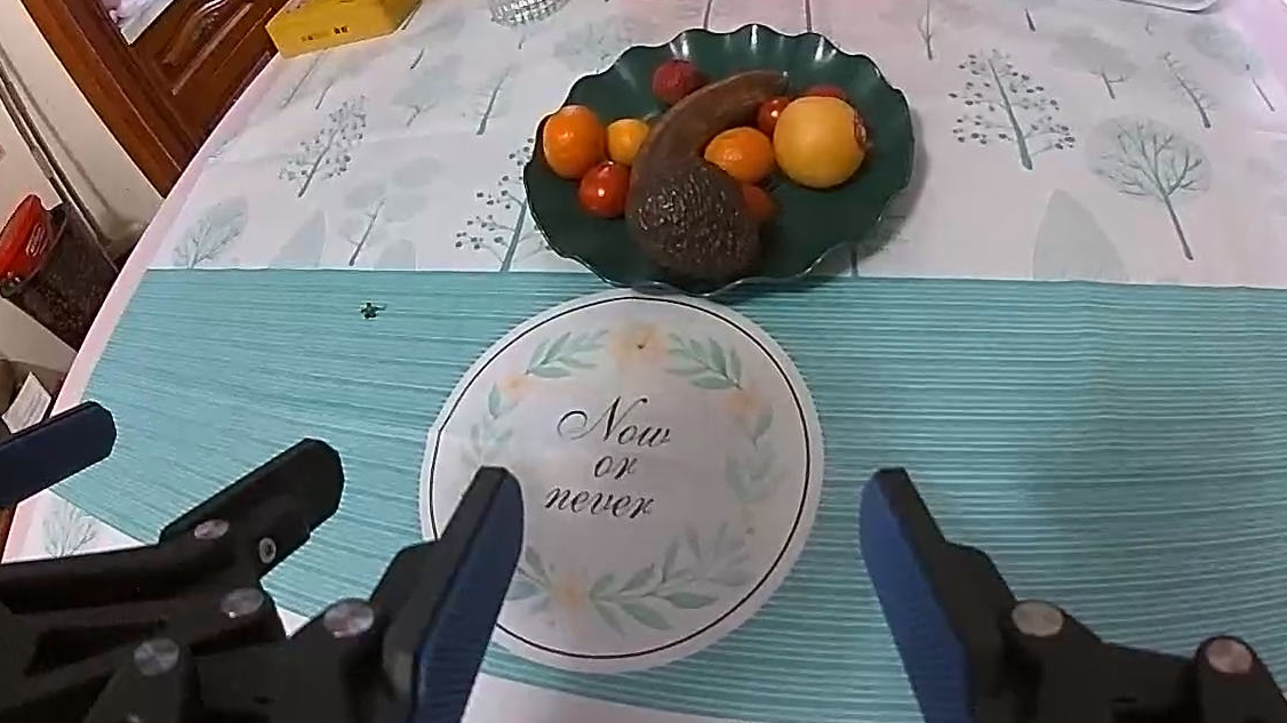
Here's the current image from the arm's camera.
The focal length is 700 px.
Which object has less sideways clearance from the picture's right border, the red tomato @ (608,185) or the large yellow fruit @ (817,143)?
The large yellow fruit
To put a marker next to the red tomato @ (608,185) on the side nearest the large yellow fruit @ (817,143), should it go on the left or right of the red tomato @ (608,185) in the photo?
Right
